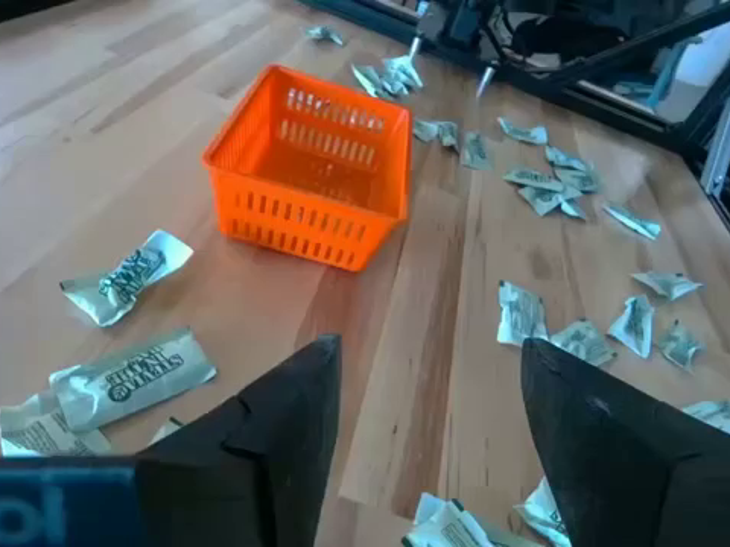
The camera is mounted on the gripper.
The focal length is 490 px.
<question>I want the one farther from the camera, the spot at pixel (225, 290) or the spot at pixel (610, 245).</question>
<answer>spot at pixel (610, 245)</answer>
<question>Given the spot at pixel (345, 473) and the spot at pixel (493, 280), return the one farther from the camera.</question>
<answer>spot at pixel (493, 280)</answer>
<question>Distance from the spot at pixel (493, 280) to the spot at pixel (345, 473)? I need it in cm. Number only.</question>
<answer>18.6</answer>
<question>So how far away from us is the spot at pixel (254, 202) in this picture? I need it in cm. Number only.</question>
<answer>27.3</answer>
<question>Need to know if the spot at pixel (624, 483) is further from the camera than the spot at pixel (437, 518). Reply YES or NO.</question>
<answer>NO.</answer>
